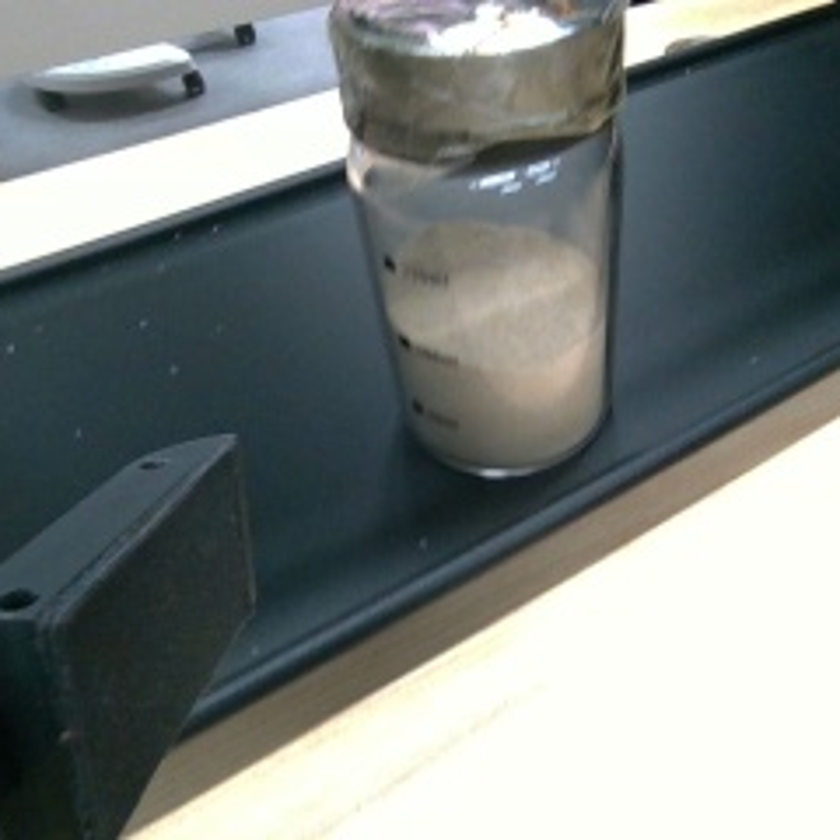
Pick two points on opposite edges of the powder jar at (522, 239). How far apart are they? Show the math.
Real size ~ 5.2 cm
Edge pixels: (365, 239), (610, 239)
Size in pixels = 610 - 365 = 245 px
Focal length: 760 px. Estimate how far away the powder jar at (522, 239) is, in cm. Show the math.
Depth = focal length * real size / size in pixels = 760 * 5.2 / 245 = 16.1 cm
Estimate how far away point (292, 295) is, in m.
0.255
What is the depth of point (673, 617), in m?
0.181
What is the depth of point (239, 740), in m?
0.165
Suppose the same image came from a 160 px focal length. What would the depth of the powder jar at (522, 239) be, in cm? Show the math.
Depth = focal length * real size / size in pixels = 160 * 5.2 / 245 = 3.4 cm
